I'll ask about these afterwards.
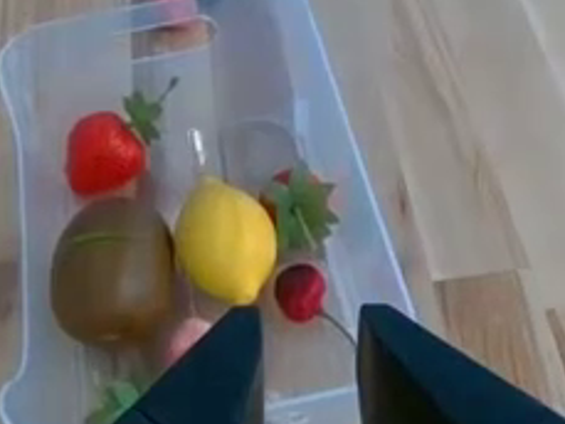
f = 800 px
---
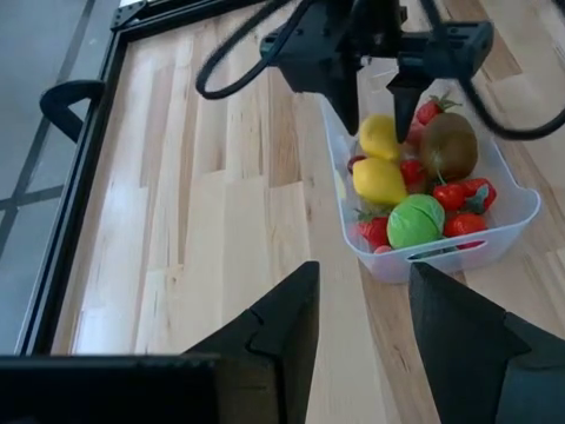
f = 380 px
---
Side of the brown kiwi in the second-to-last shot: left.
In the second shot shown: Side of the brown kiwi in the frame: right.
